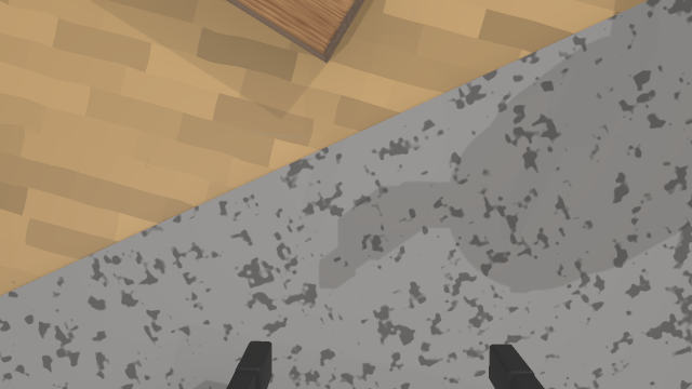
What forward distance along the gripper's pointing direction separates the fingertips from point (596, 143) (mm)?
Answer:
51 mm
Teleop check — nudging the hand 26 mm forward, would it still be short of point (414, 58)?
Answer:
yes
Tell me whether the jaws would still fall short of point (348, 44) once pushed 70 mm along their axis.
Answer:
no
Which way, up or down in the wrist camera picture, should the jaws move so they point straight at point (414, 58)?
Answer:
up
Operator check: point (596, 143) left or right of TCP?
Answer:
right
